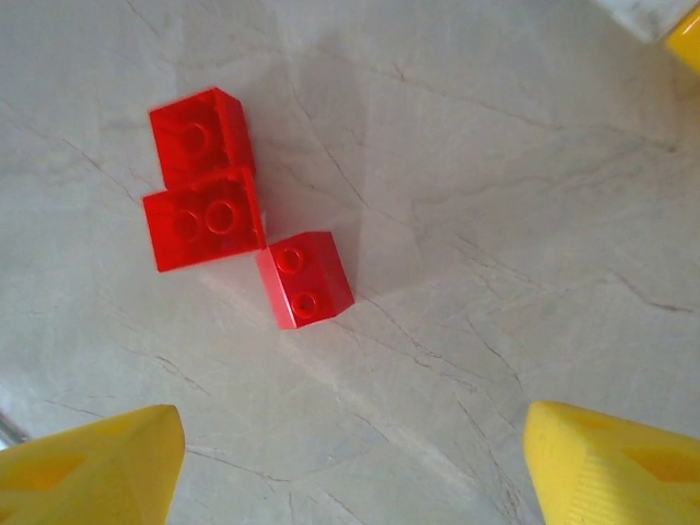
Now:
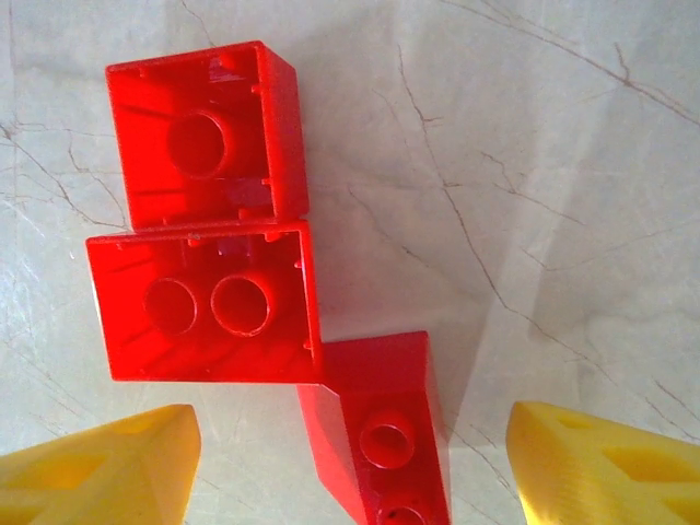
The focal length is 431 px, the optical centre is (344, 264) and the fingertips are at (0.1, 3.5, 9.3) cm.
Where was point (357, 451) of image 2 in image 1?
[279, 270]
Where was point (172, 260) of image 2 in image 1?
[187, 207]
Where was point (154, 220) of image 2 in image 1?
[176, 182]
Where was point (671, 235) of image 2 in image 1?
[443, 150]
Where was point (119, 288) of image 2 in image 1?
[160, 222]
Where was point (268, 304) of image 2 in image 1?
[233, 213]
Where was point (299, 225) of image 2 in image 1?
[242, 167]
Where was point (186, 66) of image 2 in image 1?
[184, 104]
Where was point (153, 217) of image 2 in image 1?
[176, 181]
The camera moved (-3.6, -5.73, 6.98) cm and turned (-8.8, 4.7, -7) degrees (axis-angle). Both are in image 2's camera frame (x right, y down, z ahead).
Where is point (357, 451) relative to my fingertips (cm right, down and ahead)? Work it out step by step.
Match in image 1: (279, 270)
Lens distortion: small
Corrected for the turn = (279, 270) rotated by (8.8, -4.7, 7) degrees = (245, 193)
Shift in y = 193 - 451 = -258 px
Pixels from centre = 193 - 264 = -71 px
Depth = (focal length * move down - pixels from centre * move ahead) / shift = (431 * (-5.73) - (-71) * 6.98) / (-258) = (-2469.63 - (-495.58)) / (-258) = -1974.05 / (-258) = 7.7 cm
Right of the camera = (x - centre x) * depth / focal length = (357 - 344) * 7.7 / 431 = 0.2 cm
Down from the camera = (y - centre y) * depth / focal length = (451 - 264) * 7.7 / 431 = 3.3 cm
From the fingertips = (right, down, depth) - fingertips = (0.2, 3.3, 7.7) - (0.1, 3.5, 9.3) = (0.1, -0.2, -1.6) cm
Is that point where the fingertips would close? yes
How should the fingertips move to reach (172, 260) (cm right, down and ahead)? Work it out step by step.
Match in image 1: (187, 207)
Lens distortion: small
Corrected for the turn = (187, 207) rotated by (8.8, -4.7, 7) degrees = (152, 112)
Shift in y = 112 - 260 = -148 px
Pixels from centre = 112 - 264 = -152 px
Depth = (focal length * move down - pixels from centre * move ahead) / shift = (431 * (-5.73) - (-152) * 6.98) / (-148) = (-2469.63 - (-1060.96)) / (-148) = -1408.67 / (-148) = 9.5 cm
Right of the camera = (x - centre x) * depth / focal length = (172 - 344) * 9.5 / 431 = -3.8 cm
Down from the camera = (y - centre y) * depth / focal length = (260 - 264) * 9.5 / 431 = -0.1 cm
From the fingertips = (right, down, depth) - fingertips = (-3.8, -0.1, 9.5) - (0.1, 3.5, 9.3) = (-3.9, -3.6, 0.2) cm
Is that point where the fingertips would close? no
